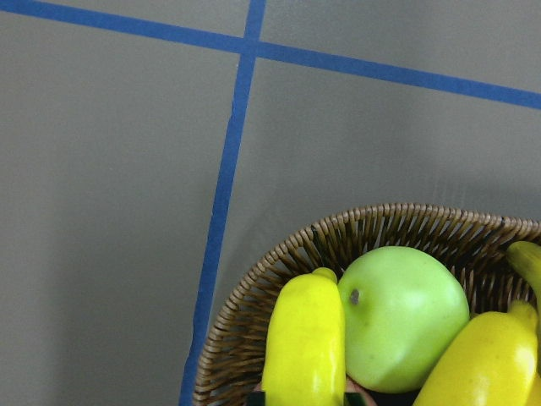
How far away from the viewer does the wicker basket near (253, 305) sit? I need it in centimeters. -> approx. 22.2 cm
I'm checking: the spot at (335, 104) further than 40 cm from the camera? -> nope
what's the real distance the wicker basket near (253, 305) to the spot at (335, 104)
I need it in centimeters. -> approx. 13.4 cm
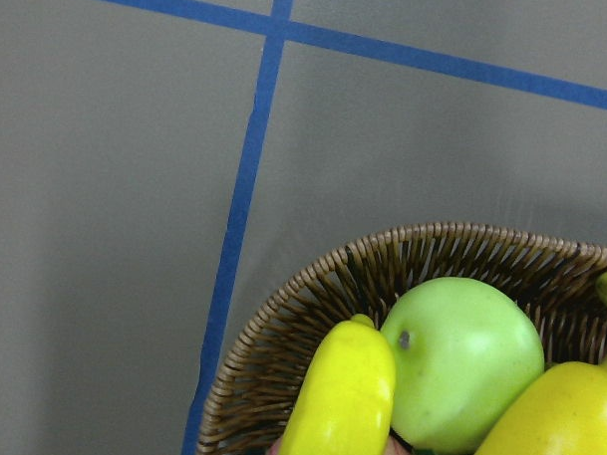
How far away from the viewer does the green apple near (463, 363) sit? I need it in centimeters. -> approx. 17.9 cm
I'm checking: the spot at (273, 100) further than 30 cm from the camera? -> nope
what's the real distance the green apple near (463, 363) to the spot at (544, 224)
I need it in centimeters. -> approx. 11.1 cm
